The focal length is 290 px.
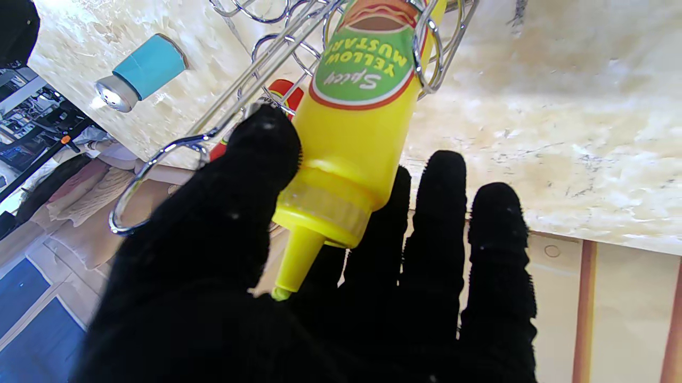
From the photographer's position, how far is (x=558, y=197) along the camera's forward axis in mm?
250

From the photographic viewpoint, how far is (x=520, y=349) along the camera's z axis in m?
0.09

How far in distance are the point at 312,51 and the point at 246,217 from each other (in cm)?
20.2

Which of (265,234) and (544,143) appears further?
(544,143)

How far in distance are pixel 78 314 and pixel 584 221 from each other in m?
0.63

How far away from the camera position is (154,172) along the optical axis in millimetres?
694

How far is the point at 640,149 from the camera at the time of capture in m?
0.19

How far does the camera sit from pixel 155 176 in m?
0.68

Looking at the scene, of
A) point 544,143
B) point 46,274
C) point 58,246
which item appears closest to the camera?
point 544,143

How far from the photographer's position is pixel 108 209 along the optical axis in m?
0.62

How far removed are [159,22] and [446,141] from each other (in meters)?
0.31

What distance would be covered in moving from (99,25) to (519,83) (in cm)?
46.2

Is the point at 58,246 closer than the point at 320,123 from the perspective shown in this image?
No

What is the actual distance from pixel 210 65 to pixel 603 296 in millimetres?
449

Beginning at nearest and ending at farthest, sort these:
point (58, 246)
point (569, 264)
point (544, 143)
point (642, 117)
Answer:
point (642, 117), point (544, 143), point (569, 264), point (58, 246)

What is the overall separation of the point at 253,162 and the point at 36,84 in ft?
9.44

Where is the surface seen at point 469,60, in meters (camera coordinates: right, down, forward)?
(0.087, -0.090, 0.192)

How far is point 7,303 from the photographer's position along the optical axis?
0.51m

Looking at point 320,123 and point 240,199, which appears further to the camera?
point 320,123

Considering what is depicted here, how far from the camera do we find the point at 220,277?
0.06 meters

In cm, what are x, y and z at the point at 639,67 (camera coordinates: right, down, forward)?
(16.3, -7.0, 15.4)

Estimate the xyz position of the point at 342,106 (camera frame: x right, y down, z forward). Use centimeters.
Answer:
(0.2, -3.4, 11.0)

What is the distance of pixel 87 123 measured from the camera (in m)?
0.79
